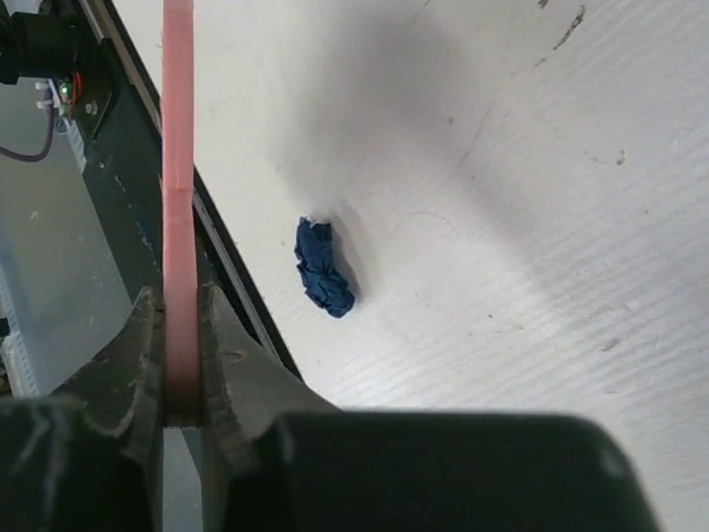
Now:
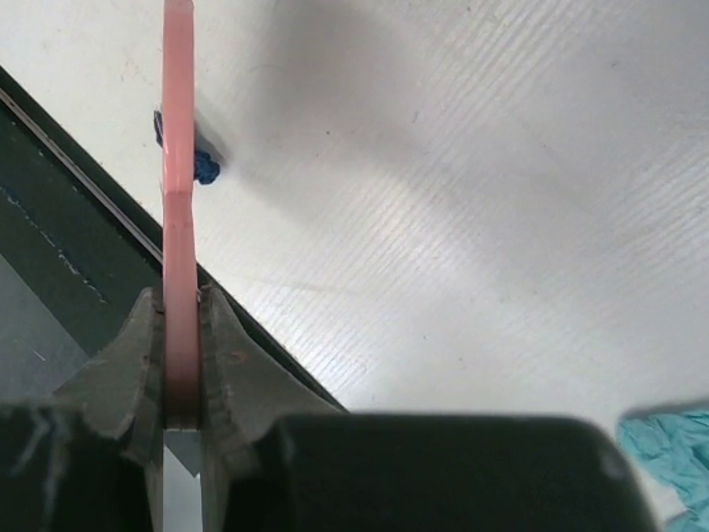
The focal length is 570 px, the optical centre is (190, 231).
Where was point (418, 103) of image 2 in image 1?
[616, 328]
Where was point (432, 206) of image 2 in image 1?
hidden
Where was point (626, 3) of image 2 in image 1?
out of view
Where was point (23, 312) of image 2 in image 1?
hidden
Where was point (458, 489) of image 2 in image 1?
on the gripper
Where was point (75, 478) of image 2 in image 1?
on the gripper
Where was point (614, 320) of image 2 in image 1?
out of view
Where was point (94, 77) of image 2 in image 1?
[249, 154]
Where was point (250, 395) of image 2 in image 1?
on the gripper
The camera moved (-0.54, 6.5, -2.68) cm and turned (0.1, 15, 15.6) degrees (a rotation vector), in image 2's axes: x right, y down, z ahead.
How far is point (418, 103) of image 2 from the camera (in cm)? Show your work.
In image 1: (616, 328)
Lens distortion: small
Without the rotation = (616, 328) rotated by (-0.1, -15, -15.6) degrees = (427, 232)
Parallax in y = 232 - 103 = 129 px
Pixels from centre = 232 - 231 = 1 px
Depth = (focal length * move down - pixels from centre * move ahead) / parallax = (570 * 6.5 - 1 * (-2.68)) / 129 = (3705 - (-2.68)) / 129 = 3707.68 / 129 = 28.7 cm
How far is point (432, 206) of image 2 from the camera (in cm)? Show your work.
In image 1: hidden, so can't triangulate
Estimated depth ≈ 29.6 cm
